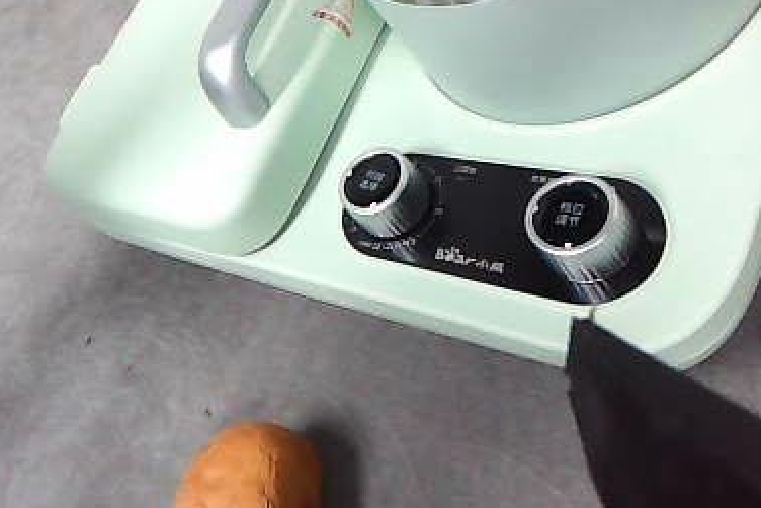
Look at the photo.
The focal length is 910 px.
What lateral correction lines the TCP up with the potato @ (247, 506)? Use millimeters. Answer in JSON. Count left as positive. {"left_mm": 4}
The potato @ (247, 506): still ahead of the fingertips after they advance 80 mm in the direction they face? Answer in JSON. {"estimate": true}
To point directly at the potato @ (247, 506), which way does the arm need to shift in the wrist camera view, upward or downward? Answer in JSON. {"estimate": "down"}
